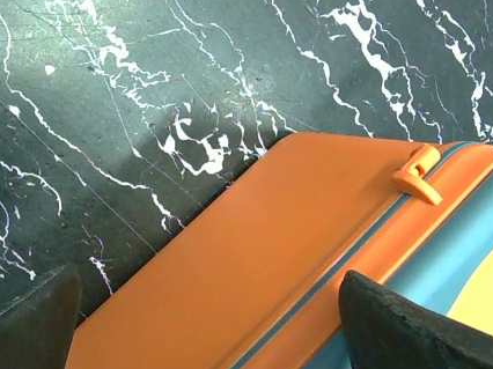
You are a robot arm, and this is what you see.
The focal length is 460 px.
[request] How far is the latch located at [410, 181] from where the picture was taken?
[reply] The estimated depth of the latch located at [410, 181] from the camera is 17 cm.
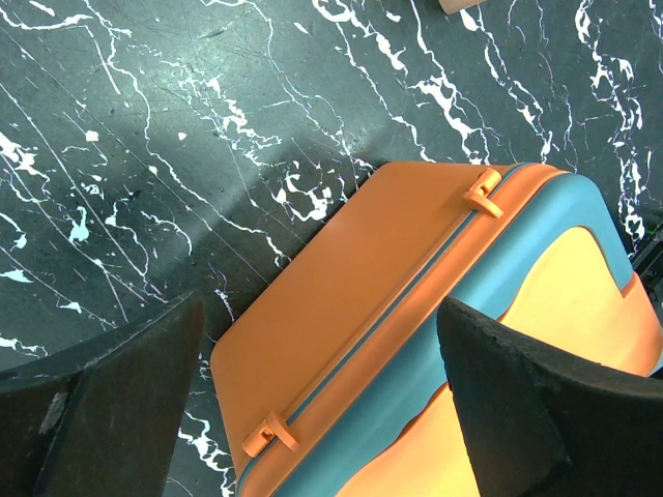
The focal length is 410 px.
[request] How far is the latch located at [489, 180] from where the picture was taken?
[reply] The estimated depth of the latch located at [489, 180] from the camera is 18 cm.
